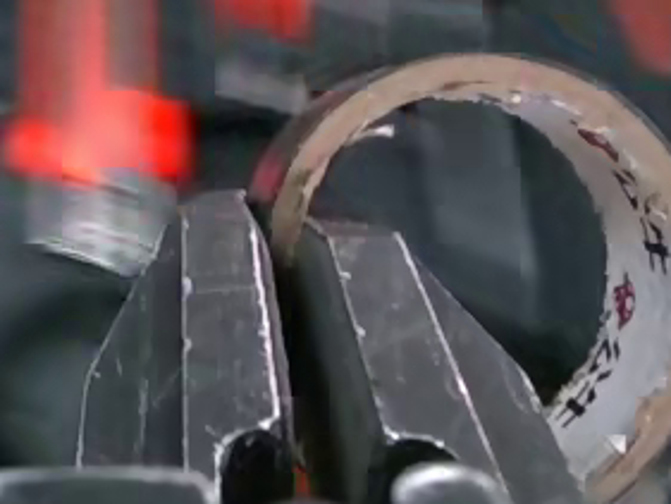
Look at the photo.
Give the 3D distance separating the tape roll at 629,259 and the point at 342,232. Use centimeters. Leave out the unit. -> 4.4
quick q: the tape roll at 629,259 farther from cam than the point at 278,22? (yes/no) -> No
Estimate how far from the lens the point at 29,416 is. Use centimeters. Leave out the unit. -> 18.7
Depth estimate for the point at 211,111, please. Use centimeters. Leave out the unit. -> 21.5
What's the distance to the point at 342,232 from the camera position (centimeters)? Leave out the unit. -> 8.5
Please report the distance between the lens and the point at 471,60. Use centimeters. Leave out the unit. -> 9.9
